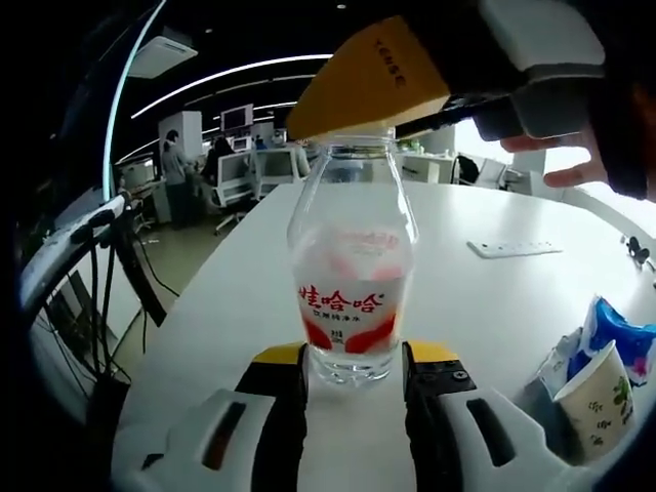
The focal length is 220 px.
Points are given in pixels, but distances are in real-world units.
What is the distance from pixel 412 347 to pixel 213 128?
5.795 metres

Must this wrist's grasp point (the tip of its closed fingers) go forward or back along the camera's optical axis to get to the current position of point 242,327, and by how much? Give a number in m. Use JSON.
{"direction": "forward", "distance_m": 0.064}

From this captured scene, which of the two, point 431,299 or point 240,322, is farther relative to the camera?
point 431,299

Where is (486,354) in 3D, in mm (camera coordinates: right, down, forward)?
(127, 93, 153)

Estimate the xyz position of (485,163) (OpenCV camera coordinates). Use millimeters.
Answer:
(1459, -942, 1824)

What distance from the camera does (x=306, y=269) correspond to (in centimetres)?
8.3

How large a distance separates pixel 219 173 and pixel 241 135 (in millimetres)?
1087

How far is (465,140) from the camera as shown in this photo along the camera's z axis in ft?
10.900

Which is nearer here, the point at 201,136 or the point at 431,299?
the point at 431,299

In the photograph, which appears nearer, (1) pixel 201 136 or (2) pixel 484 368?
(2) pixel 484 368

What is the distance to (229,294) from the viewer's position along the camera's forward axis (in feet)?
0.758

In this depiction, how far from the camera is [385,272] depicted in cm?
8.0

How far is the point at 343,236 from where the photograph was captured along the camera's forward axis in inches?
3.01

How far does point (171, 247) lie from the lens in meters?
1.989

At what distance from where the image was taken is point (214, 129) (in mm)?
3857

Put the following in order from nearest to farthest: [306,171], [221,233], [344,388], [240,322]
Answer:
[344,388], [240,322], [306,171], [221,233]

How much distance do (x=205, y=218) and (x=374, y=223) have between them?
340.7 cm

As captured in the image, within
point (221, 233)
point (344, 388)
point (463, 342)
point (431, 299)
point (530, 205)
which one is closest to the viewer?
point (344, 388)

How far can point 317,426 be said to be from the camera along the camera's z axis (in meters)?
0.110

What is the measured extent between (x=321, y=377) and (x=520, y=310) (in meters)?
0.235

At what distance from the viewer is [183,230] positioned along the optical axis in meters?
2.453

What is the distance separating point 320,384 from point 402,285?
11.2cm

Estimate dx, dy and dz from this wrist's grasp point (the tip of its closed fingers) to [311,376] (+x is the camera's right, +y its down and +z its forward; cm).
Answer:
(-2.6, 4.6, 2.3)

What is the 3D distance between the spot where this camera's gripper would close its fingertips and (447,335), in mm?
115

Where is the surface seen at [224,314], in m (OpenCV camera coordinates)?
(-0.134, 0.068, 0.202)

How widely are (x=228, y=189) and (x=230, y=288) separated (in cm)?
220.1

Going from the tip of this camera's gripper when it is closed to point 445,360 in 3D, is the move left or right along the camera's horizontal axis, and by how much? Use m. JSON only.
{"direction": "right", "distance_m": 0.046}
